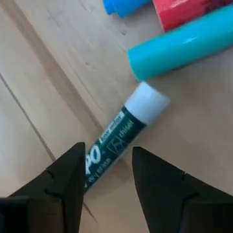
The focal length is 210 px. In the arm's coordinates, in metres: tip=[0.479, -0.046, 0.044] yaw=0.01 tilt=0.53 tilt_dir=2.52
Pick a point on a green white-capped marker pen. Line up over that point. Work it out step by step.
Green white-capped marker pen: at (120, 140)
Spot straight below the gripper: (116, 150)
Gap right in the image ≈ 0.003 m
Gap up in the image ≈ 0.006 m
Image right, in the arm's axes = (cos(yaw), sin(yaw)) = (cos(0.01), sin(0.01)) = (1.000, 0.010)
Image up, in the arm's axes = (-sin(yaw), cos(yaw)) = (-0.010, 1.000)
Move = gap right * image right + gap up * image up = 0.003 * (1.000, 0.010) + 0.006 * (-0.010, 1.000) = (0.003, 0.006) m
Goal = tip + move = (0.479, -0.046) + (0.003, 0.006) = (0.482, -0.040) m
Distance to move = sqrt(0.003^2 + 0.006^2) = 0.007 m
Already lined up (within 0.02 m)? 0.007 < 0.02, so yes
